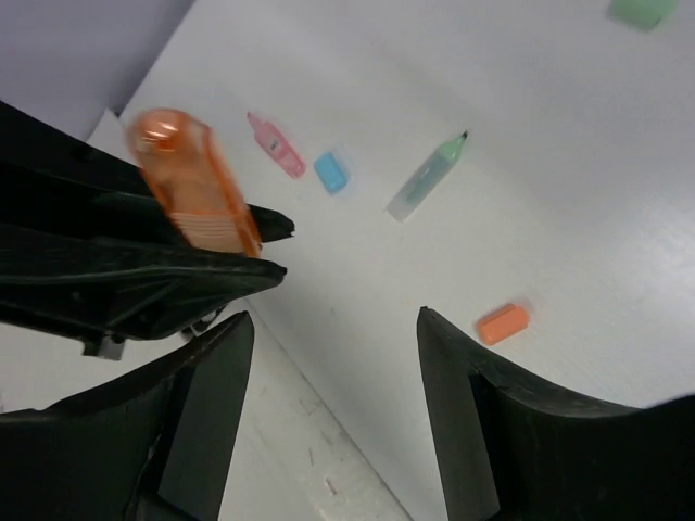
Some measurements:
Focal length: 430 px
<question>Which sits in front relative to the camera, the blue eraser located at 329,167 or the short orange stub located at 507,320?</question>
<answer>The short orange stub</answer>
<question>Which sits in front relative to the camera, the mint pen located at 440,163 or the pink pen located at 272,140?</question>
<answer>The mint pen</answer>
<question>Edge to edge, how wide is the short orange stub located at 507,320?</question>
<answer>2.5 cm</answer>
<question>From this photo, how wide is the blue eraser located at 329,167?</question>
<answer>2.8 cm</answer>
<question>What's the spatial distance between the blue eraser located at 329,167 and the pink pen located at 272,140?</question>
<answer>9.3 cm</answer>
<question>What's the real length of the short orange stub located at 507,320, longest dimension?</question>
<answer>4.5 cm</answer>
